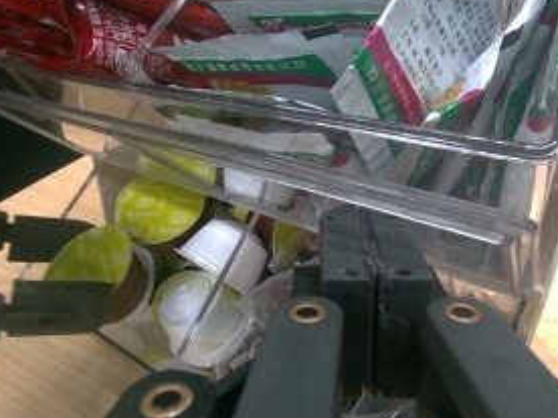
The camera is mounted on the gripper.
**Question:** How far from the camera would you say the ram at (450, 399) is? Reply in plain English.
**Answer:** I can't spot any ram.

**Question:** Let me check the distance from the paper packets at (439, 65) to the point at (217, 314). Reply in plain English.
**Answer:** My estimate is 6.4 inches.

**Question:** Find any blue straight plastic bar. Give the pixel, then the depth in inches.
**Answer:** I don't see the blue straight plastic bar anywhere in the frame.

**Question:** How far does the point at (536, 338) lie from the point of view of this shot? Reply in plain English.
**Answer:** Around 10.4 inches.

